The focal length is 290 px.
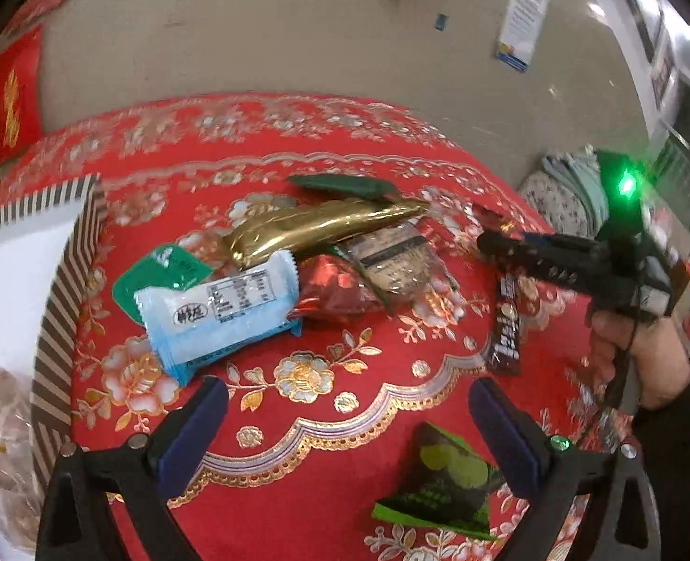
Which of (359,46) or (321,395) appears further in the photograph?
(359,46)

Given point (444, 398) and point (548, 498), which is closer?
point (548, 498)

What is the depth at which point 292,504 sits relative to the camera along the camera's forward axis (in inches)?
3.82

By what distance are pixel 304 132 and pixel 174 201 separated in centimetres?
21.4

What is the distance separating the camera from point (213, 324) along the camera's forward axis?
0.121m

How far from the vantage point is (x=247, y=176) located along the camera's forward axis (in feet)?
0.812

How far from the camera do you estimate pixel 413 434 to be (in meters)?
0.133

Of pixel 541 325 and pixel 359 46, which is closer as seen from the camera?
pixel 541 325

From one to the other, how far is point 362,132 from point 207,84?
1.050 ft

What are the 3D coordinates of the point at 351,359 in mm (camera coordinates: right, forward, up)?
(4, 154, -43)

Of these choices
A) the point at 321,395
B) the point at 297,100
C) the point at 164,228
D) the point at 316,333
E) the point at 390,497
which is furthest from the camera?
the point at 297,100

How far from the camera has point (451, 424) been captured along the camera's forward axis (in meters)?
0.140

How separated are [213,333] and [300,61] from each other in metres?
0.567

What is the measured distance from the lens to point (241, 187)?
0.769 feet

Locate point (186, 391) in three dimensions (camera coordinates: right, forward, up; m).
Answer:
(-0.077, 0.117, -0.053)

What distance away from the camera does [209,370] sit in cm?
12.8

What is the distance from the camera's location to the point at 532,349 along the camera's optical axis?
0.195 metres

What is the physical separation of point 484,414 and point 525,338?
0.151 m

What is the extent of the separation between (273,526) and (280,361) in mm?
84

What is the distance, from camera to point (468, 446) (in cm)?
11.6

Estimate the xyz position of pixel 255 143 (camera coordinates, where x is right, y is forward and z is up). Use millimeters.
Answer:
(-104, 298, 160)

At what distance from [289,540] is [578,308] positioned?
35.3cm

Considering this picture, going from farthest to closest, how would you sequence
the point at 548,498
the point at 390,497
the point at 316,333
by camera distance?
the point at 316,333, the point at 390,497, the point at 548,498
